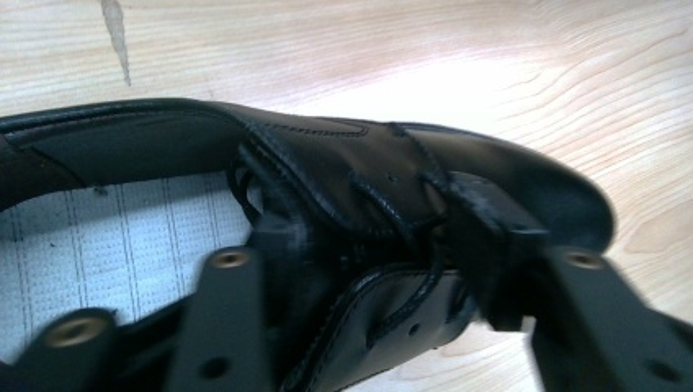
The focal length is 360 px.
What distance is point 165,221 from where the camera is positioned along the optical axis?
161 millimetres

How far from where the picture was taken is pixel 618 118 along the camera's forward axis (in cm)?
24.6

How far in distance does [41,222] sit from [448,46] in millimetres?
227

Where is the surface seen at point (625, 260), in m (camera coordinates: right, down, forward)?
(0.182, 0.043, 0.228)

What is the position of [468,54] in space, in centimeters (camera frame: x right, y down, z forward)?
(7.8, -8.8, 22.1)

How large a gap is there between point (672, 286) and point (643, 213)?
52 millimetres

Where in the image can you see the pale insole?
(123, 237)

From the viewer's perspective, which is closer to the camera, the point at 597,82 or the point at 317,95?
the point at 317,95

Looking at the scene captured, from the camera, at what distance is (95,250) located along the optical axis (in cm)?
15.0

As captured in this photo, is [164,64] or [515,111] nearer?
[164,64]

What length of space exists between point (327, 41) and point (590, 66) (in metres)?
0.19

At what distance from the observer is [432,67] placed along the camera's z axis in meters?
0.21

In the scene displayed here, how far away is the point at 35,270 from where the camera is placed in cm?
14.5

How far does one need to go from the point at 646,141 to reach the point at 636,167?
24 millimetres

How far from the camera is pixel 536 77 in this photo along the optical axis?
233mm

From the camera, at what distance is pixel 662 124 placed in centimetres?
25.6

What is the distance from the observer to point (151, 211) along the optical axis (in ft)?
0.52

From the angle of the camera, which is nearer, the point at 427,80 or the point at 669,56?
the point at 427,80
